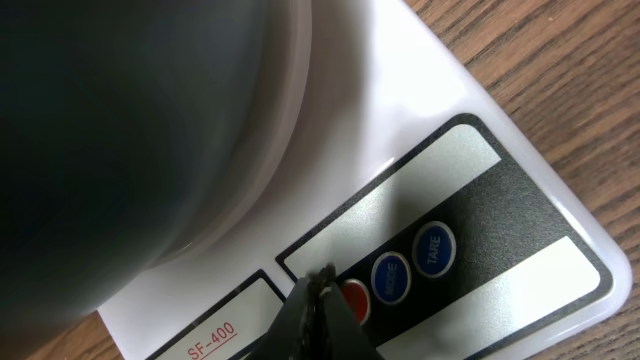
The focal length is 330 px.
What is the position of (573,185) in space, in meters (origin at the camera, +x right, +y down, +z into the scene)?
(0.071, 0.001, 0.090)

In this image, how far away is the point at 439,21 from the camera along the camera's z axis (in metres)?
0.10

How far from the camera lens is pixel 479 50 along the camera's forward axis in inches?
3.80

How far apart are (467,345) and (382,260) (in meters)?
0.03

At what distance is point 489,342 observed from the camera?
3.42 inches

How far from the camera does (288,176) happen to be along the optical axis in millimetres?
94

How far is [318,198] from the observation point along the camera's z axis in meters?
0.09

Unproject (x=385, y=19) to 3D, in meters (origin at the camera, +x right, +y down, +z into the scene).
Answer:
(0.017, -0.042, 0.084)

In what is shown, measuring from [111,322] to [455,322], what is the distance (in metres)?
0.12

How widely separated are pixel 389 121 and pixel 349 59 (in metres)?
0.02

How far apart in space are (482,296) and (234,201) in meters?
0.07

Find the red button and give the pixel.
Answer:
(355, 299)

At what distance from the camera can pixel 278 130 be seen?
9.2 cm

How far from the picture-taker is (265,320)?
10.4 cm

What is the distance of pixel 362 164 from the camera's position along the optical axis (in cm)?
8.9
